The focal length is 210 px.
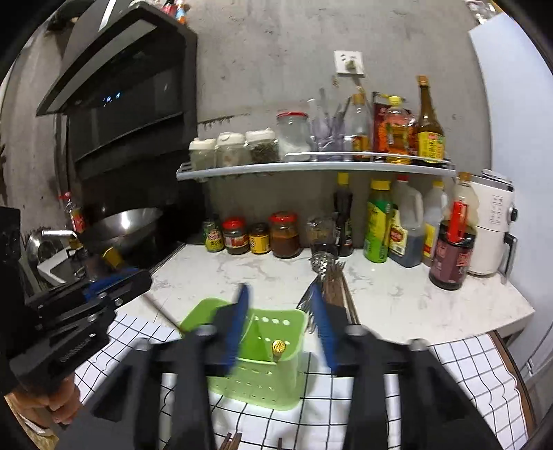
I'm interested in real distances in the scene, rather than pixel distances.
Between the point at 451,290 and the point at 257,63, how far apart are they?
0.869 metres

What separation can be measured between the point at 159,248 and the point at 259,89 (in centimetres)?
65.4

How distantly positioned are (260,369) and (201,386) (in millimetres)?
172

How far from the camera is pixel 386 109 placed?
17.66 inches

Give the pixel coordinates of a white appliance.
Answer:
(490, 228)

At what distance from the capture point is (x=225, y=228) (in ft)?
2.220

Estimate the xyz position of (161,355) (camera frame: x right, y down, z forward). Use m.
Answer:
(-0.045, 0.045, 0.063)

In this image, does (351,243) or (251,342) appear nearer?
(251,342)

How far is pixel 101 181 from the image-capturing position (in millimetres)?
742

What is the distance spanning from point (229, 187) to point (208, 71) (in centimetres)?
43.5

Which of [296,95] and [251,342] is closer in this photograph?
[251,342]

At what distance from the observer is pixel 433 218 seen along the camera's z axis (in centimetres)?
49.3

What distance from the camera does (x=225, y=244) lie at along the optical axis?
69.3cm

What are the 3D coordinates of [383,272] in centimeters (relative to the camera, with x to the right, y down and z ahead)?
(28.7, 10.0, 53.5)

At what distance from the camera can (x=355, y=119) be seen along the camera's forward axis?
47.8 centimetres

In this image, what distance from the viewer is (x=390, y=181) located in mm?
539

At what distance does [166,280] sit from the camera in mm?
561

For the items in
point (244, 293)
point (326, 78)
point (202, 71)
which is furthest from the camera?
point (202, 71)
